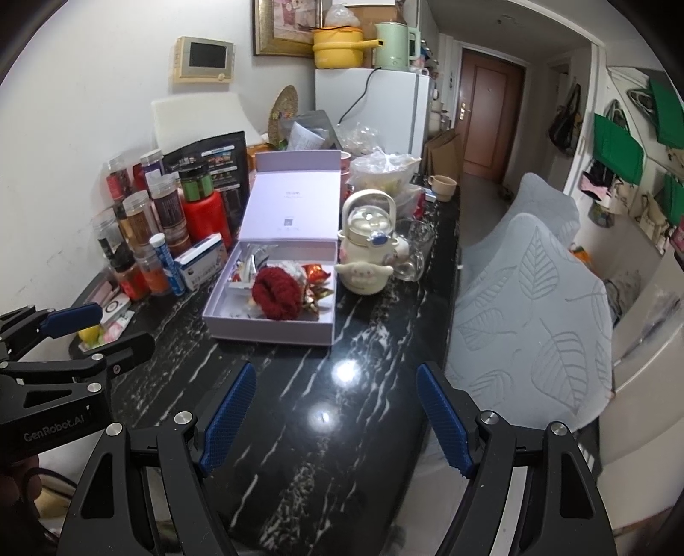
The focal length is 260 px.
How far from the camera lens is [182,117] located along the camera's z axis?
0.522 m

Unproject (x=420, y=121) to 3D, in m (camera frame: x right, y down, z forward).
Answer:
(0.354, -0.715, 0.898)

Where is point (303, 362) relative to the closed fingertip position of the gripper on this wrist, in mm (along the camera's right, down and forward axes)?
(-54, 77, 281)

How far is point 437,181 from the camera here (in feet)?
2.621

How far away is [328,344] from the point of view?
16.94 inches

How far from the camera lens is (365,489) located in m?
0.272

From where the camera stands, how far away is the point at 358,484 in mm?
276

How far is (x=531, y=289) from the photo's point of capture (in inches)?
14.91

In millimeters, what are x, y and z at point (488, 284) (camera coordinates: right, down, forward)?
(329, -17, 504)

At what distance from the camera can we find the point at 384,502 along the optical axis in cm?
25.7

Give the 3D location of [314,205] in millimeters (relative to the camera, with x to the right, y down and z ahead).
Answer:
(-50, -200, 581)

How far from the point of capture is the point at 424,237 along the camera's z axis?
48.9 cm

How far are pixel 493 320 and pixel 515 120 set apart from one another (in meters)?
3.836

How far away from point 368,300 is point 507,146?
153.80 inches

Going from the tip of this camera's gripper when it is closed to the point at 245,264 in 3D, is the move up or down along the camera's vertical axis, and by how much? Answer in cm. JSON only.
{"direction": "up", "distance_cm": 8.9}

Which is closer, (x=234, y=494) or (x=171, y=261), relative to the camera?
(x=234, y=494)

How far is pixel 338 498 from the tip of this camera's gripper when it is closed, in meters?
0.264

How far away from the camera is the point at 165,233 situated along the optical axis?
473mm

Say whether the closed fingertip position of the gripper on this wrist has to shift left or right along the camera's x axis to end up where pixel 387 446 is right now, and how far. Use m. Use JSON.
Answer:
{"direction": "right", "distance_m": 0.069}

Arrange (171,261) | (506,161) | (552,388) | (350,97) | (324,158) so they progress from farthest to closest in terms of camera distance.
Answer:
(506,161) → (350,97) → (324,158) → (171,261) → (552,388)

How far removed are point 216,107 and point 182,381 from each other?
769mm

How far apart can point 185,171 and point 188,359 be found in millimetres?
378

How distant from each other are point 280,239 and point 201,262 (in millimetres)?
180

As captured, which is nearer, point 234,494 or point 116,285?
point 234,494

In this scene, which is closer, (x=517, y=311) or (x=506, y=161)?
(x=517, y=311)

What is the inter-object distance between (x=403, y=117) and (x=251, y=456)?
1212 mm

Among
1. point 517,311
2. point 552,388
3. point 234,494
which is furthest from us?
point 517,311
